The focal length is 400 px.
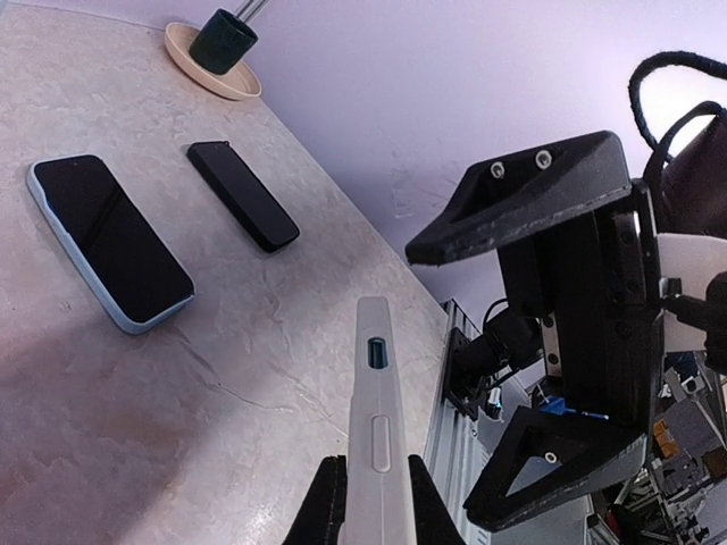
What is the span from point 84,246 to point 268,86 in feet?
2.122

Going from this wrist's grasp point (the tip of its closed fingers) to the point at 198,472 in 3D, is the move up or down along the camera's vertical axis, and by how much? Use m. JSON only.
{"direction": "down", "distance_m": 0.066}

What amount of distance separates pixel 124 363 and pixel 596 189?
0.827 ft

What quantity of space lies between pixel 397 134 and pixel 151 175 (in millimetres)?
497

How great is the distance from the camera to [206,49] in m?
0.535

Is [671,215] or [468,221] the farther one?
[671,215]

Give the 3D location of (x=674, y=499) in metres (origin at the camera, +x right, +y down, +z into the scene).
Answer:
(2.575, 1.881, 2.255)

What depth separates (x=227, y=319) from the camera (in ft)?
0.992

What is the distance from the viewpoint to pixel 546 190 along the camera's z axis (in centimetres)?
10.5

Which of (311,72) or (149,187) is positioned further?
(311,72)

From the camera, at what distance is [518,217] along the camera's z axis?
0.338ft

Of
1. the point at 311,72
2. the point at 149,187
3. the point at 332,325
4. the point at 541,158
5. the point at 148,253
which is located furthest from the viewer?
the point at 311,72

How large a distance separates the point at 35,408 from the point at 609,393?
269mm

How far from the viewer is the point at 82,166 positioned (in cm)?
24.7

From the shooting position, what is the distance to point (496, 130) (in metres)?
0.668

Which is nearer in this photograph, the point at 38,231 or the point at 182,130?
the point at 38,231

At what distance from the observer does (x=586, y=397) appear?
0.155 meters

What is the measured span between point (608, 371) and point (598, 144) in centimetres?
9.1

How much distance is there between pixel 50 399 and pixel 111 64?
405 millimetres

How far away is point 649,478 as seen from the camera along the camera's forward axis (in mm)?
2726

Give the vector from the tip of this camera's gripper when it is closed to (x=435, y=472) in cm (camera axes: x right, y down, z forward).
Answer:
(7.1, 15.5, 28.0)

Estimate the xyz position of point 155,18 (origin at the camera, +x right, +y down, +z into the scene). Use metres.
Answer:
(-0.363, -0.440, 0.531)

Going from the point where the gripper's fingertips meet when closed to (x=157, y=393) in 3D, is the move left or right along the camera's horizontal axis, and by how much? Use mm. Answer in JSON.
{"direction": "left", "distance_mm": 127}

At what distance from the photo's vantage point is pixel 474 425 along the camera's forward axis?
506 millimetres

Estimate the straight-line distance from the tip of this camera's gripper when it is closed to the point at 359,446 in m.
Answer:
0.021

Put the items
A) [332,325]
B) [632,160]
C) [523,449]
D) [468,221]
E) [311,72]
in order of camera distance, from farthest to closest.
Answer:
1. [311,72]
2. [632,160]
3. [332,325]
4. [523,449]
5. [468,221]

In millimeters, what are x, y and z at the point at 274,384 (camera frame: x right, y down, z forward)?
(-70, 86, 298)
